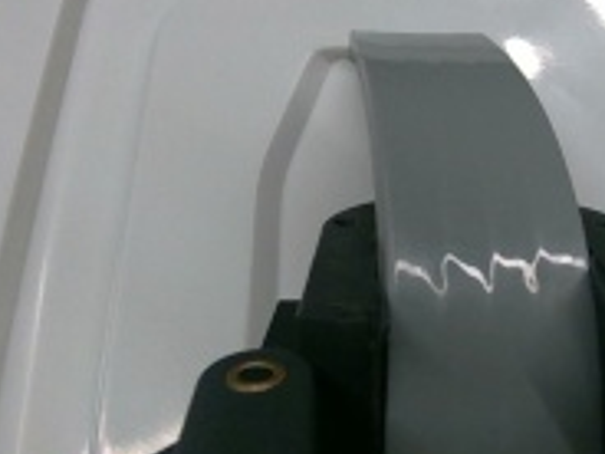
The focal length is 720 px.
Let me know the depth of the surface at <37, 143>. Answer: roughly 16.2 centimeters
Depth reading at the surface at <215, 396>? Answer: roughly 7.0 centimeters
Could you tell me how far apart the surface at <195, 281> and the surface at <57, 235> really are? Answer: roughly 3.2 centimeters
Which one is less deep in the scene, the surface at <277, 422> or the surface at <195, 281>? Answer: the surface at <277, 422>
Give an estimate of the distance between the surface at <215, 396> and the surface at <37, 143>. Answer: roughly 11.0 centimeters
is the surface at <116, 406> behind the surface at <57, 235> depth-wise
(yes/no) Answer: no
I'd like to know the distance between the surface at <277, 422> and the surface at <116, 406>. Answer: roughly 7.5 centimeters
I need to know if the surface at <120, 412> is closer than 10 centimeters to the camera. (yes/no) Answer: no
